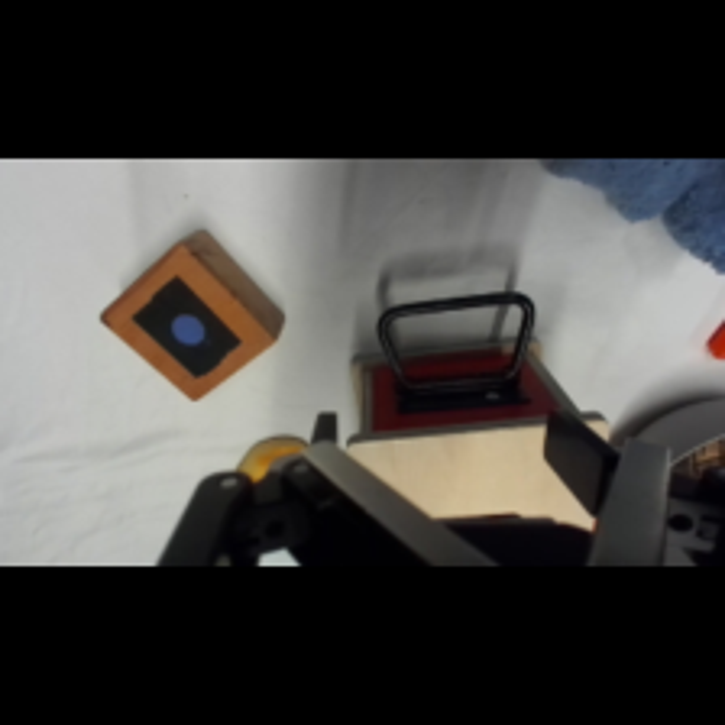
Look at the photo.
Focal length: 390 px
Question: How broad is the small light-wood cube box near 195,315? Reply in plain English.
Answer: The small light-wood cube box near 195,315 measures 9.6 cm across.

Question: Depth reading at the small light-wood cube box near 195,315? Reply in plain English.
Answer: Looking through the camera, the small light-wood cube box near 195,315 is about 27.2 cm away.

